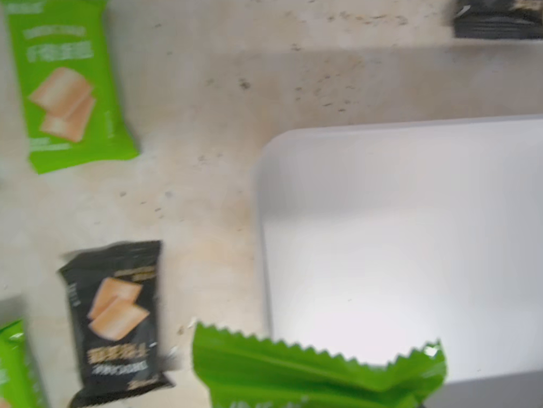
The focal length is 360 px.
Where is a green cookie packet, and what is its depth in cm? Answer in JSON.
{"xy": [54, 10], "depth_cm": 17.0}
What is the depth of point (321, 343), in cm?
21.4
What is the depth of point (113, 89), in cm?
18.1
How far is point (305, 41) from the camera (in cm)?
19.4
